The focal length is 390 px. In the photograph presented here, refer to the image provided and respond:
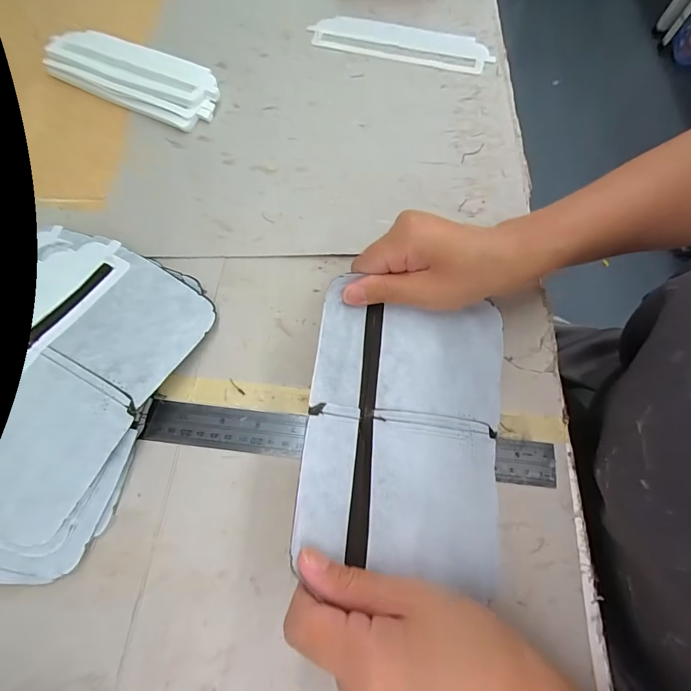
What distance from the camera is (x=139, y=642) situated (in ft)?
0.771

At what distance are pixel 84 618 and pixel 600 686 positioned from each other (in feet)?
0.999

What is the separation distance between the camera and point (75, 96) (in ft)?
1.274

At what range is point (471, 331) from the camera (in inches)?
10.62

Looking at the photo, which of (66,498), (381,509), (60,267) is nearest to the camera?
(381,509)

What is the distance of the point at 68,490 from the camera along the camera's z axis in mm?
250

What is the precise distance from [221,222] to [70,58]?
24.4cm

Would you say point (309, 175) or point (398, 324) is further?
point (309, 175)

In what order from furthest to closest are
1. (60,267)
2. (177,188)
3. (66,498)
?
(177,188)
(60,267)
(66,498)

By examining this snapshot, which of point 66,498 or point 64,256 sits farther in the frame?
point 64,256

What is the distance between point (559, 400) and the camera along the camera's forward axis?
0.277 m

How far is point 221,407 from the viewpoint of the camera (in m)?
0.283

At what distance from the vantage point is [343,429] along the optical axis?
24.0cm

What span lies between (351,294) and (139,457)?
0.182 m

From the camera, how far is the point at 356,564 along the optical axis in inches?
8.28

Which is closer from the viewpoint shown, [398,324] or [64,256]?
[398,324]

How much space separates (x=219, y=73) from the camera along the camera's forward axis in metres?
0.394

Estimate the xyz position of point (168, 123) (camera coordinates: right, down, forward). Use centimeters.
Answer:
(-16.5, -20.8, 36.7)

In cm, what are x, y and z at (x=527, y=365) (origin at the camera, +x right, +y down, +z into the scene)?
(13.3, 1.4, 28.8)

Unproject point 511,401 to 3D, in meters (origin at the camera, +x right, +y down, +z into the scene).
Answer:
(0.118, 0.040, 0.280)

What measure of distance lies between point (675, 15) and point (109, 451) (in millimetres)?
1971

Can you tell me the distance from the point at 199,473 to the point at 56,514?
0.087m

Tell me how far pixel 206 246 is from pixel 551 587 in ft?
1.127
